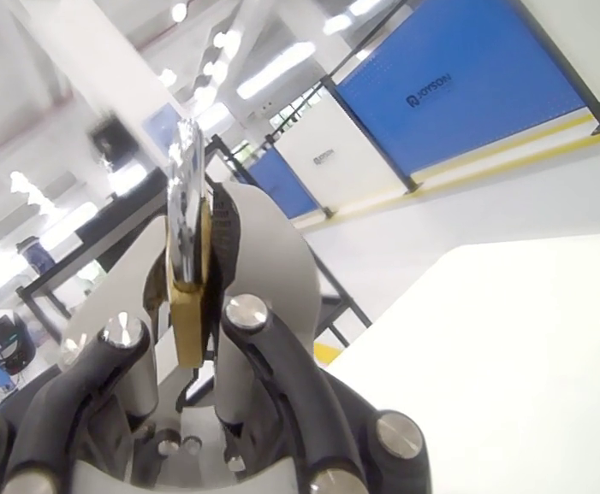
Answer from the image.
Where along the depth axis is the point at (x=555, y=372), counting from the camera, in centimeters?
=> 40.9
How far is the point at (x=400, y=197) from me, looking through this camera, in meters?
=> 3.509
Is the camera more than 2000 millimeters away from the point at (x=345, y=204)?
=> yep
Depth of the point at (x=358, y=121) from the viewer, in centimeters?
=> 323.4
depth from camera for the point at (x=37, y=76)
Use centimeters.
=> 343.1
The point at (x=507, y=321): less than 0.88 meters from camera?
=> yep
